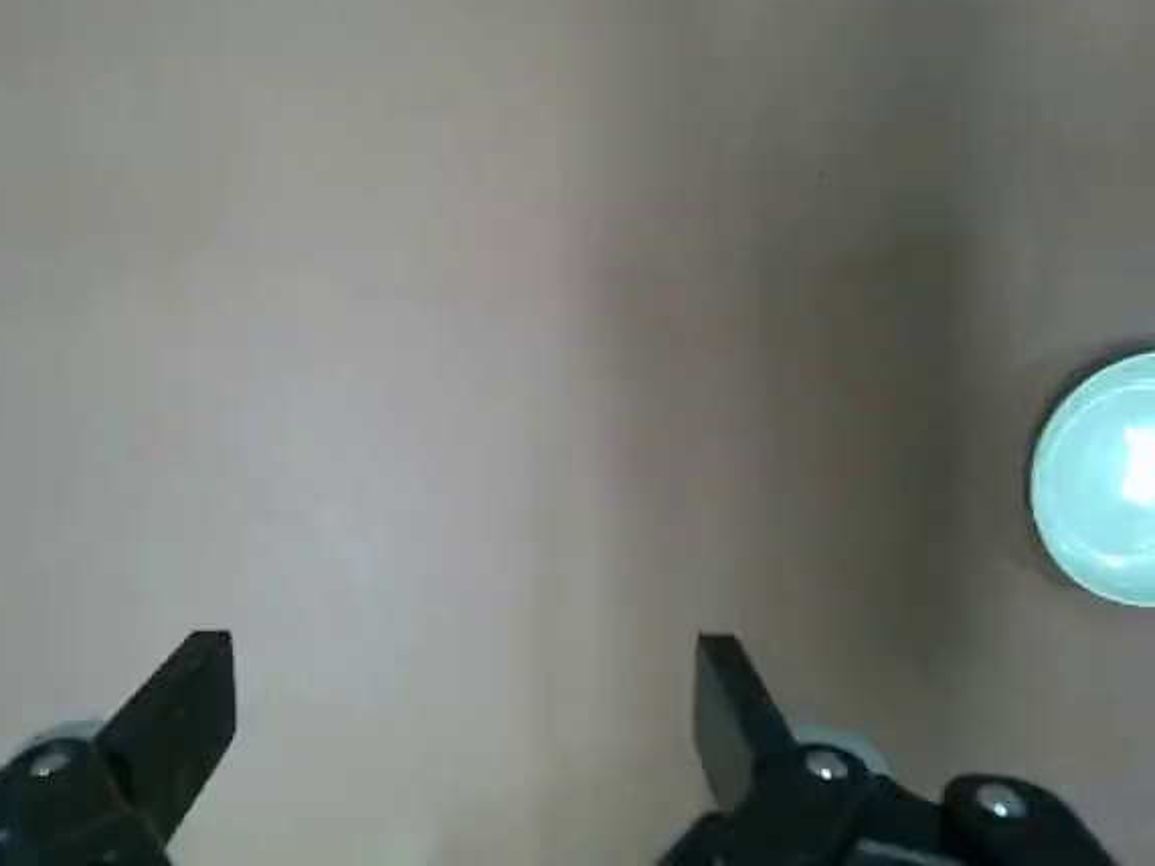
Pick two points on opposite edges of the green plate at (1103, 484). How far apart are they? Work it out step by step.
True size ≈ 17.2 cm
Opposite edges: (1090, 369), (1090, 591)
Size in pixels = 591 − 369 = 222 px
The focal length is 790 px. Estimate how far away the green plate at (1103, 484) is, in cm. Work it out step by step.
Distance from the camera = focal length × true size / size in pixels = 790 × 17.2 / 222 = 61.2 cm
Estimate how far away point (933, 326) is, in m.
0.60
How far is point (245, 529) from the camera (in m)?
0.62
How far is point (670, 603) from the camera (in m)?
0.62
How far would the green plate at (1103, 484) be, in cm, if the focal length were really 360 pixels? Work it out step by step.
Distance from the camera = focal length × true size / size in pixels = 360 × 17.2 / 222 = 27.9 cm
